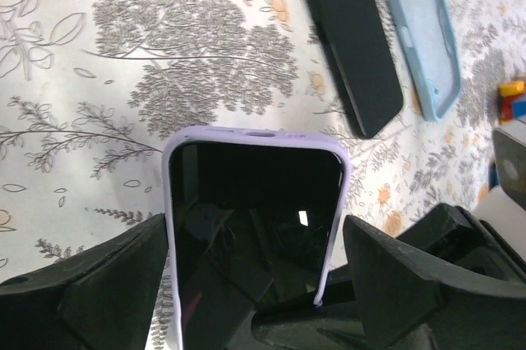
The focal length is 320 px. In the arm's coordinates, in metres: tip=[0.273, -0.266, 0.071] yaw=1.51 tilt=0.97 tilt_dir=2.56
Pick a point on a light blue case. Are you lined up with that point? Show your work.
Light blue case: pixel (421, 15)
Going straight down, the gripper lands at: (256, 222)
Error right in the picture ~ 0.239 m
Error up in the picture ~ 0.174 m
Picture right, in the arm's axes = (cos(yaw), sin(yaw)) = (cos(1.51), sin(1.51)) = (0.061, 0.998)
Picture up, in the arm's axes = (-sin(yaw), cos(yaw)) = (-0.998, 0.061)
Move = error right * picture right + error up * picture up = 0.239 * (0.061, 0.998) + 0.174 * (-0.998, 0.061) = (-0.159, 0.249) m
Goal = tip + move = (0.273, -0.266) + (-0.159, 0.249) = (0.114, -0.017) m
Distance to move = sqrt((-0.159)**2 + 0.249**2) = 0.295 m
Lined up (within 0.02 m)? 0.295 >= 0.02, so no
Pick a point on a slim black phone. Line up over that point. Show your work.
Slim black phone: pixel (347, 19)
Going straight down, the gripper lands at: (256, 222)
Error right in the picture ~ 0.120 m
Error up in the picture ~ 0.139 m
Picture right, in the arm's axes = (cos(yaw), sin(yaw)) = (cos(1.51), sin(1.51)) = (0.061, 0.998)
Picture up, in the arm's axes = (-sin(yaw), cos(yaw)) = (-0.998, 0.061)
Move = error right * picture right + error up * picture up = 0.120 * (0.061, 0.998) + 0.139 * (-0.998, 0.061) = (-0.131, 0.128) m
Goal = tip + move = (0.273, -0.266) + (-0.131, 0.128) = (0.142, -0.138) m
Distance to move = sqrt((-0.131)**2 + 0.128**2) = 0.183 m
Lined up to begin with (within 0.02 m)? 0.183 >= 0.02, so no
